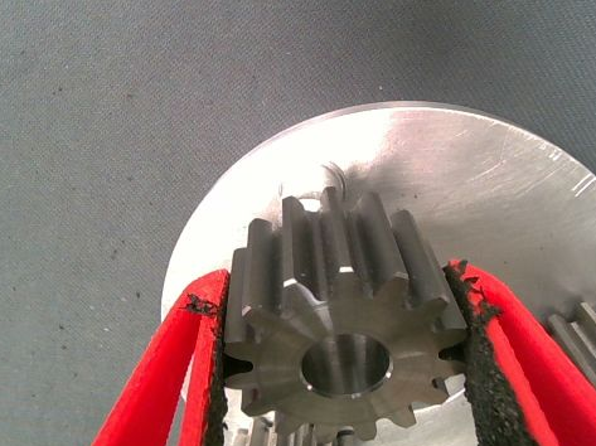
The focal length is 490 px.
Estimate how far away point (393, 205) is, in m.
0.12
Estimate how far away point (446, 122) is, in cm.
11.5
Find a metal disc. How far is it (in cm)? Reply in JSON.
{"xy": [498, 198], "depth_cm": 12.3}
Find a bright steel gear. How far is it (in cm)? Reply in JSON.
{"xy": [344, 316], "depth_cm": 7.8}
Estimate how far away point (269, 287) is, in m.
0.08
